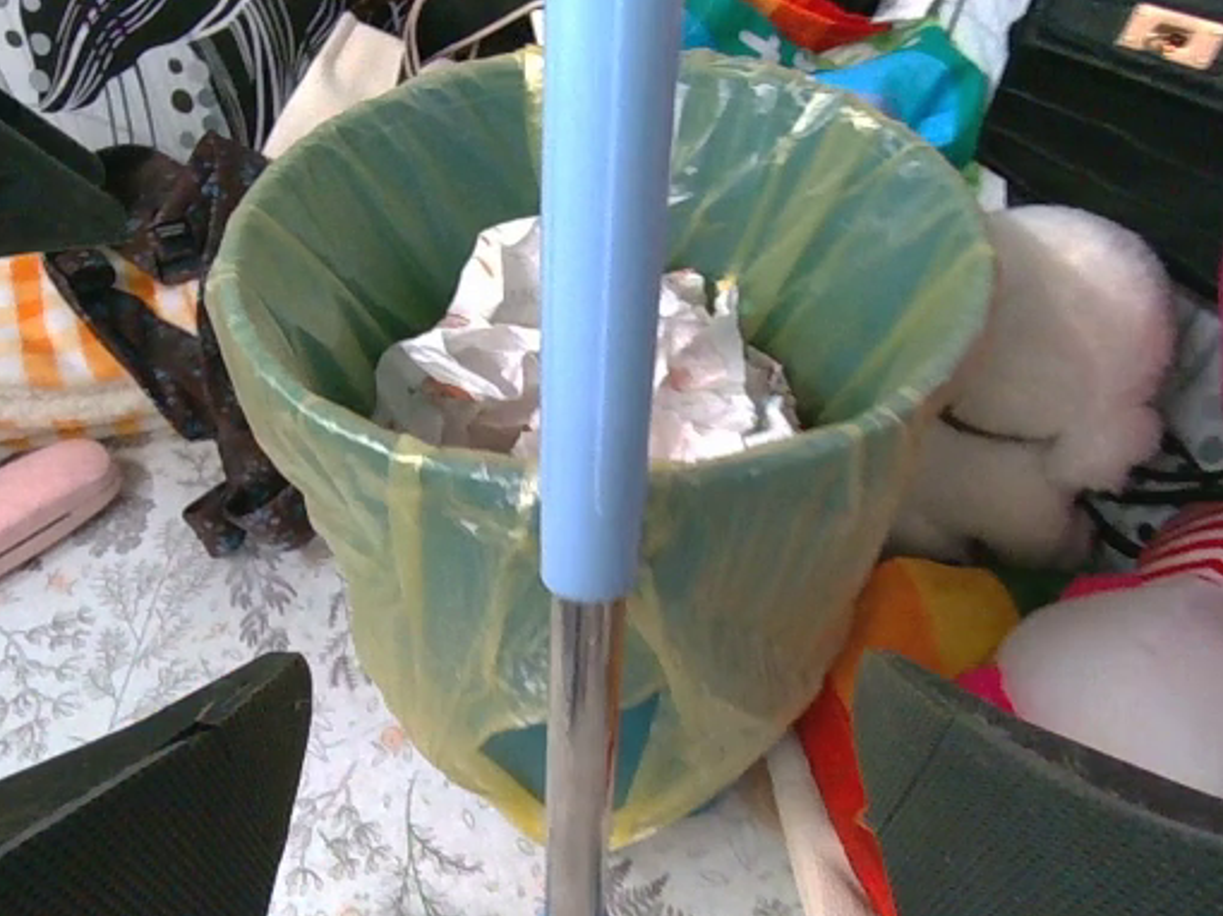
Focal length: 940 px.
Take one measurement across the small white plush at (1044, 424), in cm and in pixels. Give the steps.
Actual size ~ 17.9 cm
Edges: (1004, 557), (1105, 222)
Size in the image = sqrt((1105 - 1004)**2 + (557 - 222)**2) = 350 px
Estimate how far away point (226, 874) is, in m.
0.11
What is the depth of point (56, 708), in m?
0.51
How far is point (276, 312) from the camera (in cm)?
30.5
